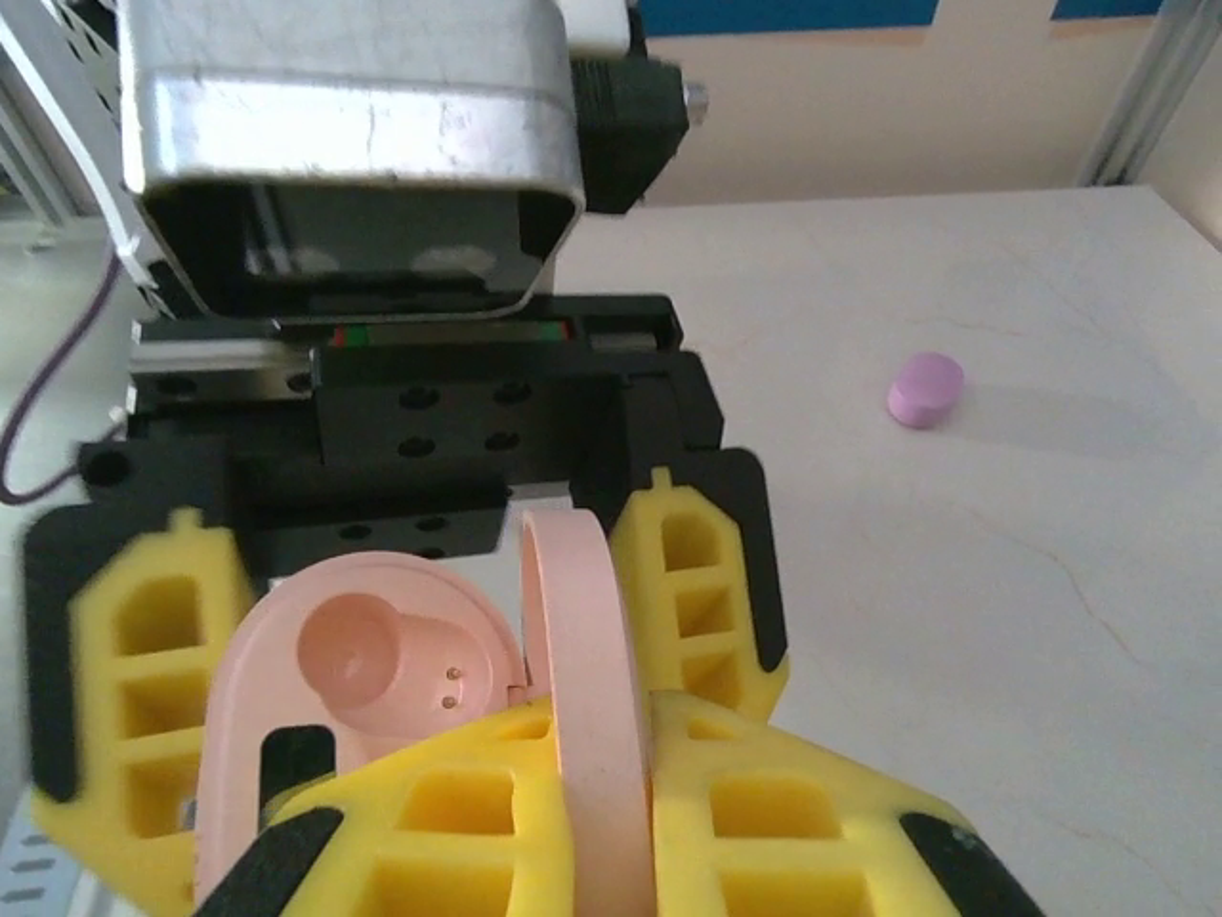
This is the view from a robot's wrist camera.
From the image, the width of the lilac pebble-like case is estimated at 1.6 in.
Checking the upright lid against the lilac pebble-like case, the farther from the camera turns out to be the lilac pebble-like case.
